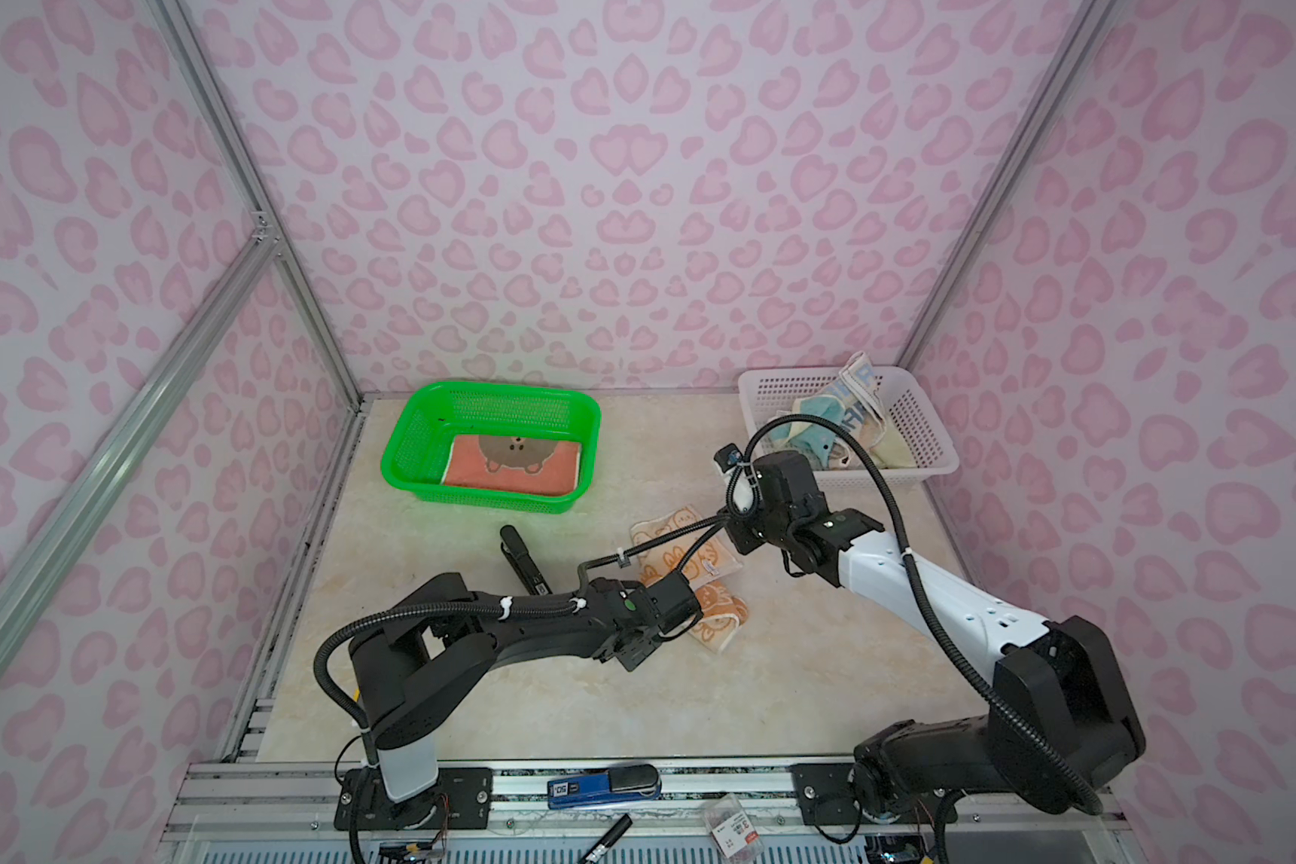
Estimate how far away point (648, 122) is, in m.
0.861
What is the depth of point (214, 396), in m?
0.845
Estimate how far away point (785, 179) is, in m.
0.926
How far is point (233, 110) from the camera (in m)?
0.832
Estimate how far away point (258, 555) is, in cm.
95.1
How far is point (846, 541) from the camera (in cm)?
59.8
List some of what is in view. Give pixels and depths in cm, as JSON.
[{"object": "front aluminium base rail", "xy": [736, 805], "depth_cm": 72.9}, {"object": "aluminium frame rail", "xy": [269, 244], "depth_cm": 91.5}, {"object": "blue stapler", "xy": [618, 781], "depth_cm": 71.7}]
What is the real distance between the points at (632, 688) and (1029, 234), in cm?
93.7
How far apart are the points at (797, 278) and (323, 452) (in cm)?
100.3
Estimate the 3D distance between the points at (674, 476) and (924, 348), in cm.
57.5
